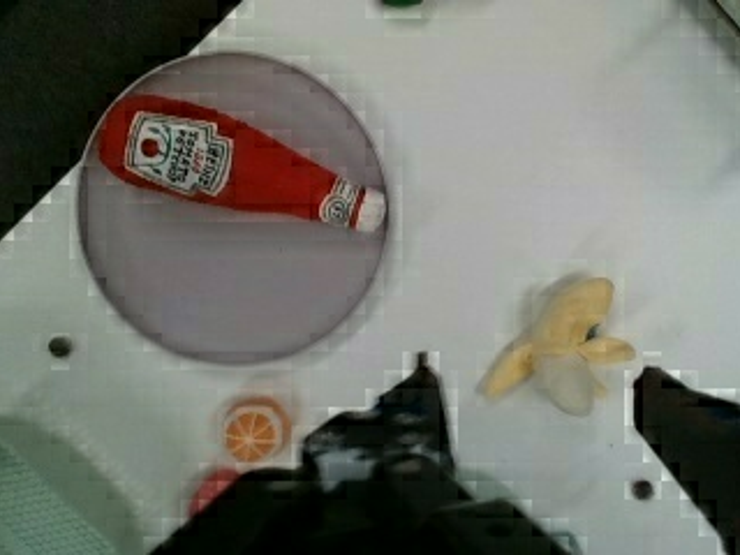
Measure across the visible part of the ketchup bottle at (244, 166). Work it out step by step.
Physical size ≈ 6.4 cm
Edge pixels: (233, 210), (254, 129)
Size in the image = √((254 - 233)² + (210 - 129)²) = 84 px
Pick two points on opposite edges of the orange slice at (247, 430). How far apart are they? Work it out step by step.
Physical size ≈ 5.1 cm
Edge pixels: (225, 430), (287, 430)
Size in the image = 287 - 225 = 62 px
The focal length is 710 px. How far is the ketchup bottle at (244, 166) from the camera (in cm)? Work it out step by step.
Depth = focal length · physical size / size in the image = 710 · 6.4 / 84 = 54.1 cm
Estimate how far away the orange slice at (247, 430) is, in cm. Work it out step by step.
Depth = focal length · physical size / size in the image = 710 · 5.1 / 62 = 58.4 cm
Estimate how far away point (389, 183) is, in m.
0.59
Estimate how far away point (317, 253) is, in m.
0.59
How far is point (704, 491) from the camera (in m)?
0.15
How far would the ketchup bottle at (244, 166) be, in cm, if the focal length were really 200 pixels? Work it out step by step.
Depth = focal length · physical size / size in the image = 200 · 6.4 / 84 = 15.2 cm
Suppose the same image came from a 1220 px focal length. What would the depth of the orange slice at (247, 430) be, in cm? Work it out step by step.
Depth = focal length · physical size / size in the image = 1220 · 5.1 / 62 = 100.4 cm
